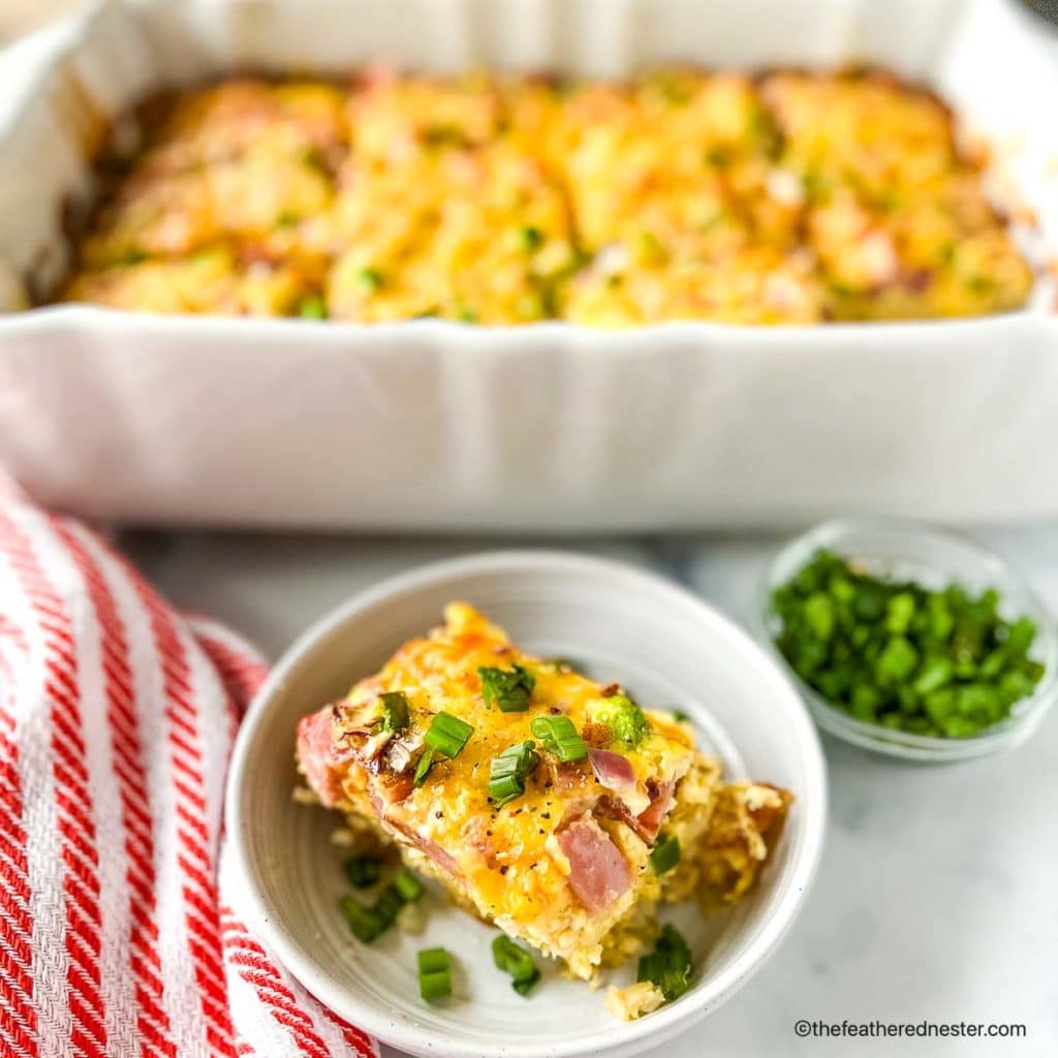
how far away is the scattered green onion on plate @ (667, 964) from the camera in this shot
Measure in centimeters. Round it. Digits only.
41
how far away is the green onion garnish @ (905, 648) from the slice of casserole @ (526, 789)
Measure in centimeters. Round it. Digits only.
14
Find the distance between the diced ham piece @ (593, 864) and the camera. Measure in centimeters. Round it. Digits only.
38
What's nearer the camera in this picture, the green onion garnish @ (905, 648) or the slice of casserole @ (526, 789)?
slice of casserole
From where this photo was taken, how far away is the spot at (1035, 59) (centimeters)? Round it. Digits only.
56
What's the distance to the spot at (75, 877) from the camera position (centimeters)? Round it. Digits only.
41
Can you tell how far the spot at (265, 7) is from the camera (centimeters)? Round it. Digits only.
59
